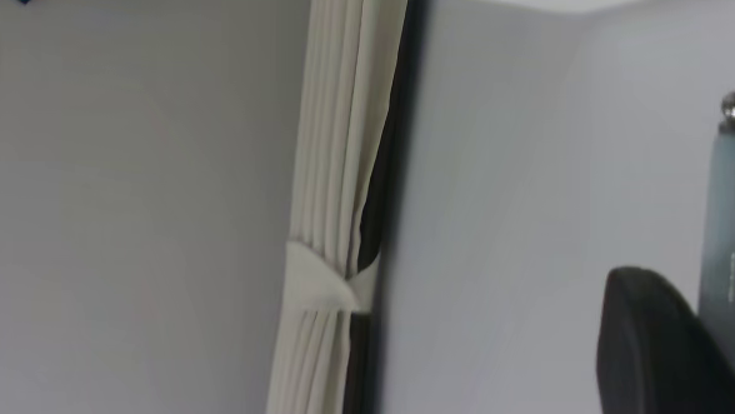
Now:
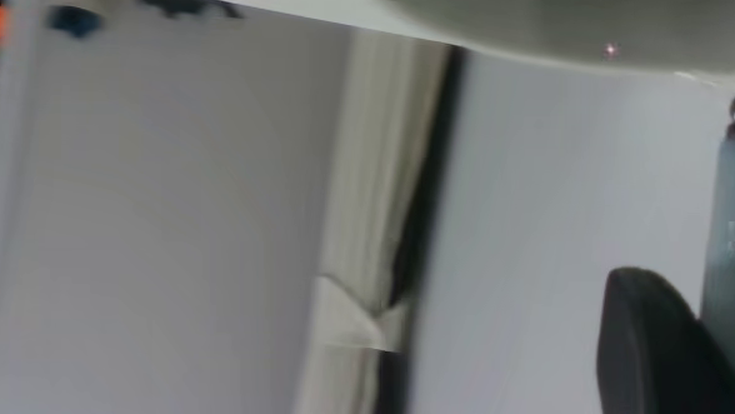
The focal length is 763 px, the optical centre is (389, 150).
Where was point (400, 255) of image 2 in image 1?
[370, 216]
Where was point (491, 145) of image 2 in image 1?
[461, 100]
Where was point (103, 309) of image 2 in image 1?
[63, 283]
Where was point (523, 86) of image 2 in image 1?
[492, 38]
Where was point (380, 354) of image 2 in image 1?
[353, 315]
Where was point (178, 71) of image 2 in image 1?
[131, 36]
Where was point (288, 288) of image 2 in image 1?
[254, 255]
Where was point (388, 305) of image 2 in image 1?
[358, 267]
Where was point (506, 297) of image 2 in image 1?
[483, 247]
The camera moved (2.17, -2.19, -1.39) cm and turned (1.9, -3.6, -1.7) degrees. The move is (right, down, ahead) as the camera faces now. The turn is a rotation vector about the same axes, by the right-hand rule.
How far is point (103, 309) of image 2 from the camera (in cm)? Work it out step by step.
Same point in image 1: (63, 283)
Lens distortion: small
With the camera's turn undone = (63, 283) rotated by (-1.9, 3.6, 1.7) degrees = (112, 297)
Disparity in y = 297 - 309 = -12 px
Pixels from centre = 297 - 150 = 147 px
Depth = (focal length · move down - pixels from centre · move ahead) / disparity = (763 · (-2.19) - 147 · (-1.39)) / (-12) = (-1670.97 - (-204.33)) / (-12) = -1466.64 / (-12) = 122.2 cm
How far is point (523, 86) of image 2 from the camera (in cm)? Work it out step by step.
Same point in image 1: (492, 38)
Lens distortion: small
With the camera's turn undone = (492, 38) rotated by (-1.9, 3.6, 1.7) degrees = (544, 67)
Disparity in x = 544 - 523 = 21 px
Pixels from centre = 544 - 389 = 155 px
Depth = (focal length · move right - pixels from centre · move ahead) / disparity = (763 · 2.17 - 155 · (-1.39)) / 21 = (1655.71 - (-215.45)) / 21 = 1871.16 / 21 = 89.1 cm
